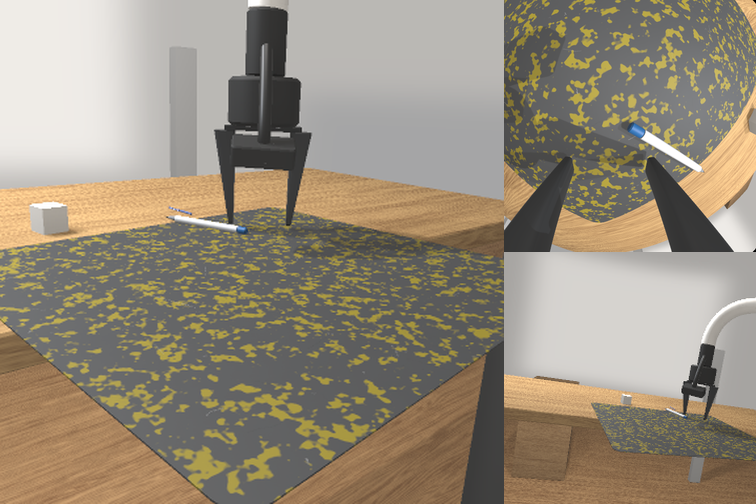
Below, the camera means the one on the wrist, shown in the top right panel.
Input: which one closer to camera, the point at column 656, row 226 or the pen at column 662, row 146?
Output: pen at column 662, row 146
Input: what depth is the point at column 574, row 74 at
I need it in cm.
Output: 7.0
Input: How far apart, point to point, are the pen at column 662, row 146 and the point at column 511, row 98 in cm?
Output: 14.2
Input: How much distance separates the camera from the point at column 608, row 96 in cm?
Output: 8.0
Input: Find the distance between the point at column 656, row 226 and the point at column 504, row 103. I need it in cm.
Output: 31.5
Input: Where along the depth axis is the point at column 504, row 103, counting from the camera in cm?
Output: 6.2
